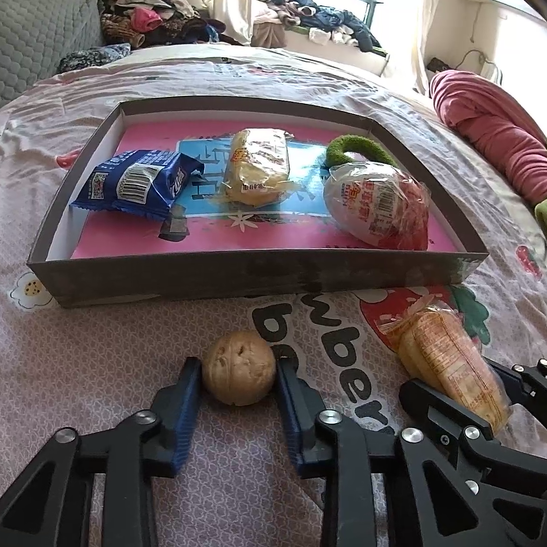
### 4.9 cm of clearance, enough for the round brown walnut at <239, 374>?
Yes

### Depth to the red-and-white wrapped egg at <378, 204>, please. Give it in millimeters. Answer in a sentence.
The red-and-white wrapped egg at <378, 204> has a depth from the camera of 136 mm.

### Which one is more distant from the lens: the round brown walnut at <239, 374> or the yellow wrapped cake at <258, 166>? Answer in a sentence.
Of the two, the round brown walnut at <239, 374> and the yellow wrapped cake at <258, 166>, the farther is the yellow wrapped cake.

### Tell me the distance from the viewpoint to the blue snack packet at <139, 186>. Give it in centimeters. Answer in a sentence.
From the lens, the blue snack packet at <139, 186> is about 14.4 cm away.

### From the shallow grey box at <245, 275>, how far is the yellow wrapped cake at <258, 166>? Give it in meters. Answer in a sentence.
The real-world distance between the shallow grey box at <245, 275> and the yellow wrapped cake at <258, 166> is approximately 0.078 m.

